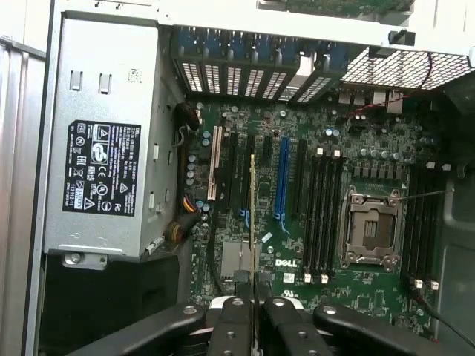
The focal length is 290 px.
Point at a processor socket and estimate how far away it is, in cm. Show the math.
Location: (372, 219)
Endpoints: (368, 263), (372, 196)
Size in the image = √((372 - 368)² + (263 - 196)²) = 67 px
Actual size ≈ 8.3 cm
Distance from the camera = focal length · actual size / size in the image = 290 · 8.3 / 67 = 35.9 cm
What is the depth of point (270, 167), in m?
0.356
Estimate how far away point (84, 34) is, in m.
0.201
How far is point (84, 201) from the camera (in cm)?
20.3
